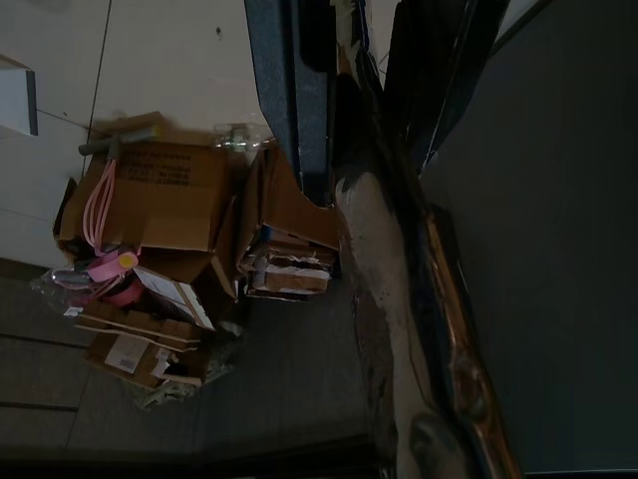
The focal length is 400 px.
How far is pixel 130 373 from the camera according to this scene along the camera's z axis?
1059 mm

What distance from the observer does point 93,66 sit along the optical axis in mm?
916

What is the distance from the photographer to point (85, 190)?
0.981m

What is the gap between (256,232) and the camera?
1012 millimetres

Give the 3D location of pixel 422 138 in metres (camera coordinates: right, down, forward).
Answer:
(0.020, -0.021, 0.076)

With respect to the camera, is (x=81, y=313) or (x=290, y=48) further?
(x=81, y=313)

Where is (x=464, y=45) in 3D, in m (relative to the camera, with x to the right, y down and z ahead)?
(0.024, -0.032, 0.063)

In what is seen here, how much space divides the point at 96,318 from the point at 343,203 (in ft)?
3.717

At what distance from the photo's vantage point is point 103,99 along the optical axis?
39.11 inches

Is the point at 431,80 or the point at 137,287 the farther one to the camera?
the point at 137,287

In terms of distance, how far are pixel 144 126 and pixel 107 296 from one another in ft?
1.570

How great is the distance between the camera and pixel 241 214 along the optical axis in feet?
3.672

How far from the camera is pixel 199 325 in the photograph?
111.9 centimetres

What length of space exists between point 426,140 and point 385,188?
0.066 ft

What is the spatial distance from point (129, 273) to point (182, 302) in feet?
0.639

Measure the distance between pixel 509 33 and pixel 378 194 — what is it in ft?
3.265

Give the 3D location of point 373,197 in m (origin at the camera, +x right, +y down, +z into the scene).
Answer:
(0.009, -0.008, 0.064)

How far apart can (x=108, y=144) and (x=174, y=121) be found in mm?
183

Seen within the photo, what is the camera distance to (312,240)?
40.84 inches

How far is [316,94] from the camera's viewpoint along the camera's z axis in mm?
65

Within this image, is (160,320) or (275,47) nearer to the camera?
(275,47)
